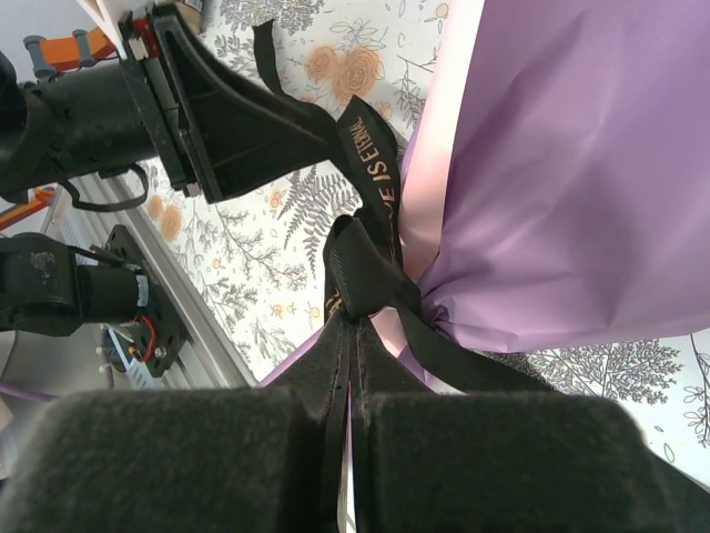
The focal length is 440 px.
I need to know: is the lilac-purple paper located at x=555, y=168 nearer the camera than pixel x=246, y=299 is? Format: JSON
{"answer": true}

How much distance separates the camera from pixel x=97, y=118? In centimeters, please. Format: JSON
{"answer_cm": 23.8}

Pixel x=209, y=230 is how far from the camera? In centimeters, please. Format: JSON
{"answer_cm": 43.7}

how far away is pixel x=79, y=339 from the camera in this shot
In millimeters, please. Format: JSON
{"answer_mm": 589}

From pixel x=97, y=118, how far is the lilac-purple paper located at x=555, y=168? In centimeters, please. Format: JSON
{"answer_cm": 24.5}

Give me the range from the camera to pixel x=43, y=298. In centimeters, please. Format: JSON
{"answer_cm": 38.4}

